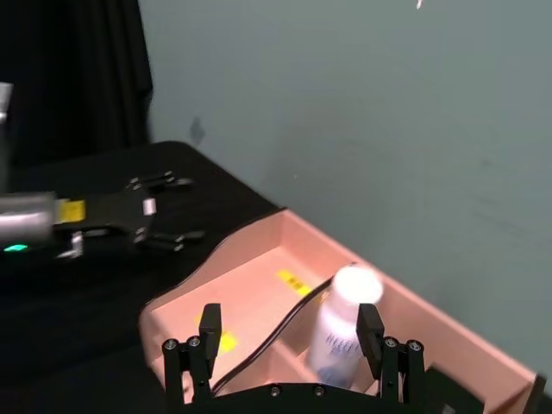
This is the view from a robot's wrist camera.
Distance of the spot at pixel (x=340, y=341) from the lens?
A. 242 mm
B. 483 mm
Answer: A
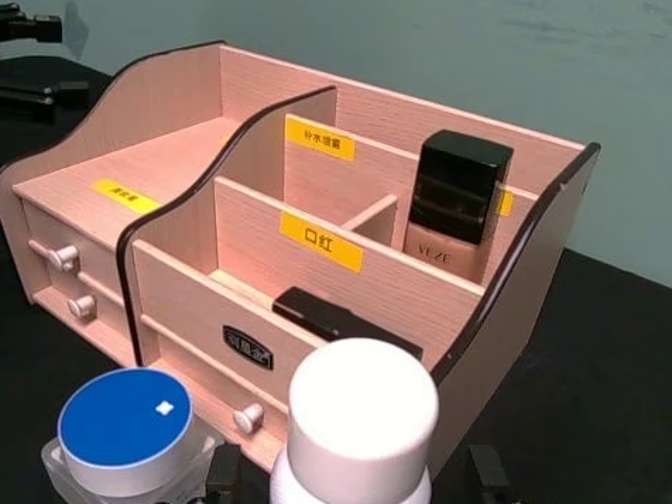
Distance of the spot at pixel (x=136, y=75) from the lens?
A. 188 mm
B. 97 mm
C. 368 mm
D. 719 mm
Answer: C
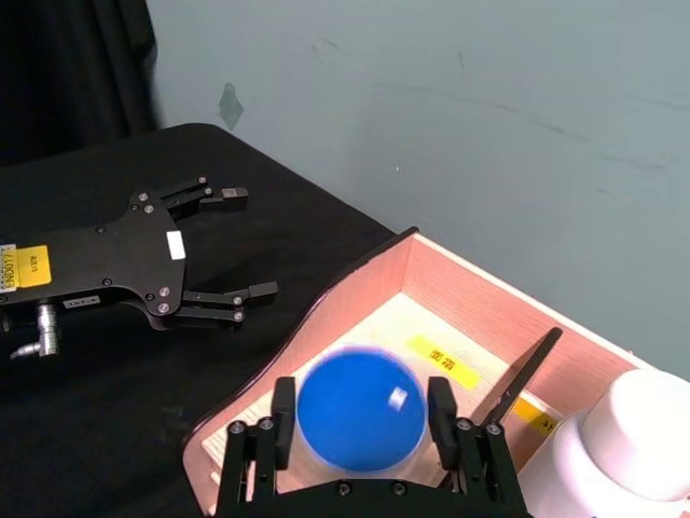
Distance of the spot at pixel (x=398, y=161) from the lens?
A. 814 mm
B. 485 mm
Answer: B
